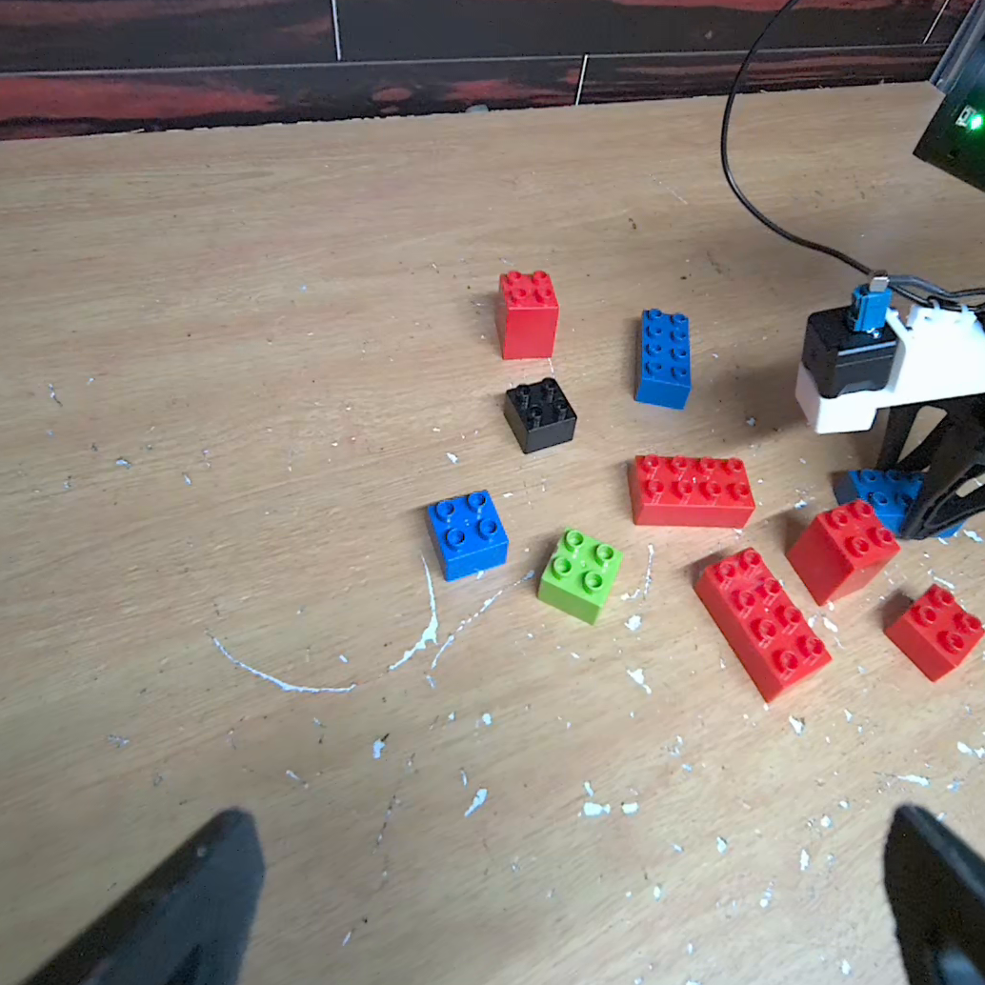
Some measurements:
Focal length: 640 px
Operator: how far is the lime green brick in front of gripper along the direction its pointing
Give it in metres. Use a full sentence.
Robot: Counting only the direction the gripper points, the lime green brick is ahead of the jaw tips by 0.193 m.
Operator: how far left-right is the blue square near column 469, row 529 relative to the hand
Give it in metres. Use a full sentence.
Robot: The side offset from the fingertips to the blue square near column 469, row 529 works out to 0.041 m left.
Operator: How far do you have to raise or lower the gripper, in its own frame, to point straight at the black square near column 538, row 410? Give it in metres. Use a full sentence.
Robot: In the end effector's frame, the vertical correction needed to align with the black square near column 538, row 410 is 0.045 m down.
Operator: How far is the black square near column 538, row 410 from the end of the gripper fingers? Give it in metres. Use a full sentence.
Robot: The black square near column 538, row 410 sits 0.276 m from the gripper's fingertips.
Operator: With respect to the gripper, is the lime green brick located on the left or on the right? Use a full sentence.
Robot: Compared with the jaws, the lime green brick is off to the right.
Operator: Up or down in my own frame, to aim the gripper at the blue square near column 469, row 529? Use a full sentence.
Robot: For pointing at the blue square near column 469, row 529, the required vertical shift in the gripper's frame is down.
